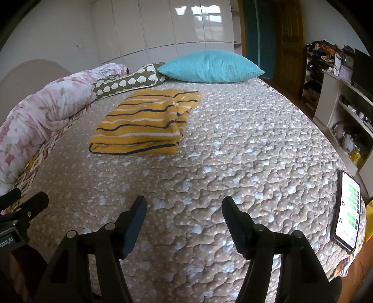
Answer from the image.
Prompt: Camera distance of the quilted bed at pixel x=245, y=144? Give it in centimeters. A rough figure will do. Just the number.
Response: 24

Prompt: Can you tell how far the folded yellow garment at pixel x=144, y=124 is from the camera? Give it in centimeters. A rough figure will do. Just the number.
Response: 25

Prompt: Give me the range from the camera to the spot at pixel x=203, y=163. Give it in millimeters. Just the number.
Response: 226

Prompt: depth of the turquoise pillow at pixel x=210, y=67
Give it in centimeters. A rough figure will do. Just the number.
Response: 47

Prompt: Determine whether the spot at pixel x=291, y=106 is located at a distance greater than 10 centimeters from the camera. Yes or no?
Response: yes

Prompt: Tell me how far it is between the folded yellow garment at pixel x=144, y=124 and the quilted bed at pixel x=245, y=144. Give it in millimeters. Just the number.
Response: 187

